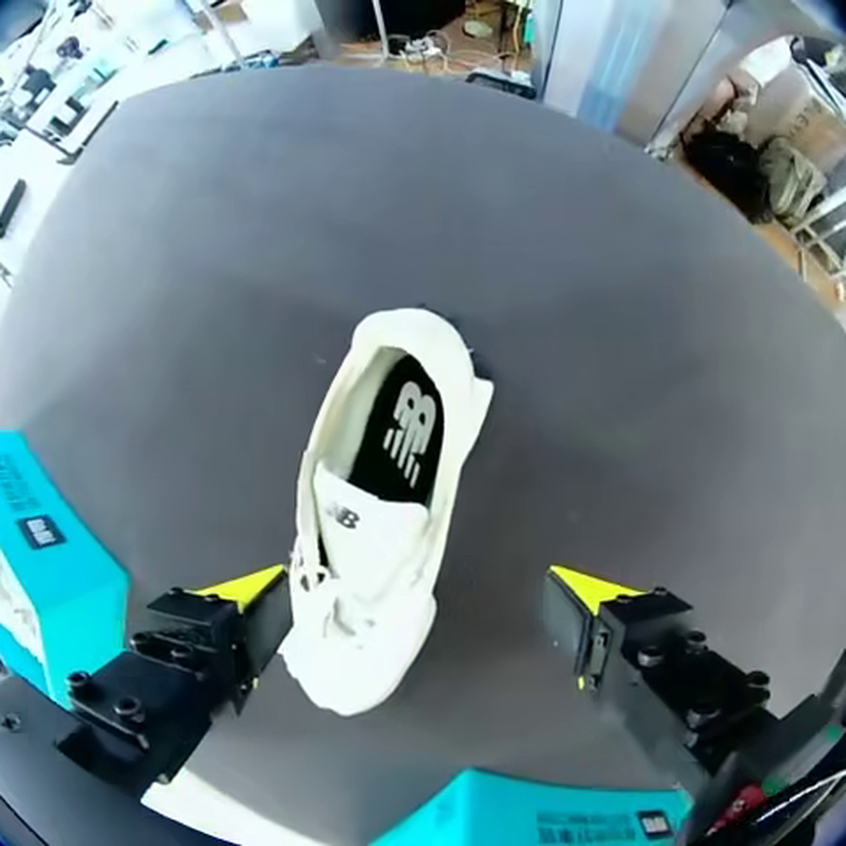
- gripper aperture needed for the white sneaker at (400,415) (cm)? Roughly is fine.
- 8 centimetres
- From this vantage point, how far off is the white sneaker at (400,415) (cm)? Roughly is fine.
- It's about 23 centimetres away.
